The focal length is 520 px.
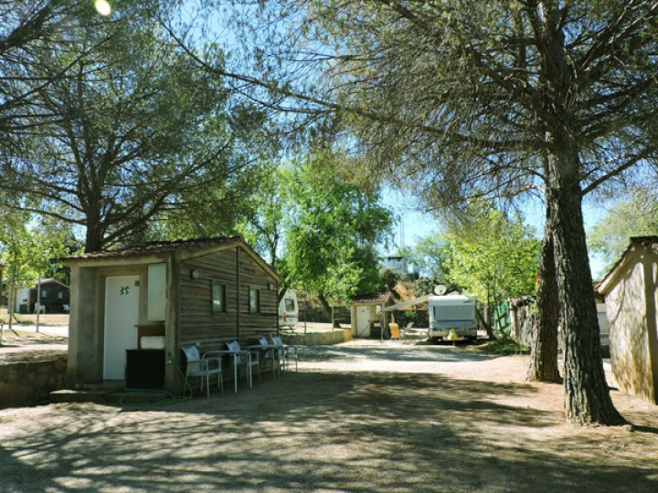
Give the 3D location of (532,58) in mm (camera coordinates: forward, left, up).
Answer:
(6746, -2659, 2456)

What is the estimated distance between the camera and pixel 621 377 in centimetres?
834

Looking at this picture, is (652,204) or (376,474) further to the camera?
(652,204)

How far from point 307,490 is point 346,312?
1333 inches

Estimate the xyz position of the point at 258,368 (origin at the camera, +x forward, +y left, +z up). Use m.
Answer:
(10.72, 1.47, -2.54)

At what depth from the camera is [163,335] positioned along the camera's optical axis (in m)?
8.93

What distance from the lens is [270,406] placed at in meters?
7.46

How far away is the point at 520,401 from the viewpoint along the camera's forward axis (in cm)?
765

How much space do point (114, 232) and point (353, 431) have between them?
8374 millimetres

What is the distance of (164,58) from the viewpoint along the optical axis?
729 cm

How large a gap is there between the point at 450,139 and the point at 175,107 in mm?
4157

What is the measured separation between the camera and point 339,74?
6.57m

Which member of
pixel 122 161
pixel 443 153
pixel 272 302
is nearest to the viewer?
pixel 443 153

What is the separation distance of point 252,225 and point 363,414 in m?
16.2

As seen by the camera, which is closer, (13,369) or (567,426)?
(567,426)

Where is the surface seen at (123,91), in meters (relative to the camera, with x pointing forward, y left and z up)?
(8.43, 3.35, 2.53)

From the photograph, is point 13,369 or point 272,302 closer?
point 13,369

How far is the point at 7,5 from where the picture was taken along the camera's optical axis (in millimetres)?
6324

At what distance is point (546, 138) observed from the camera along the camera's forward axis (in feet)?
21.6

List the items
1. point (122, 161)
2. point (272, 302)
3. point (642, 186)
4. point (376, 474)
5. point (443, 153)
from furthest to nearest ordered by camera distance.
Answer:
1. point (272, 302)
2. point (122, 161)
3. point (642, 186)
4. point (443, 153)
5. point (376, 474)

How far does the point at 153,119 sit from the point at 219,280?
3444 millimetres

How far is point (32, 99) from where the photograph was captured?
22.0 feet

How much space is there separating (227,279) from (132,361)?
100 inches
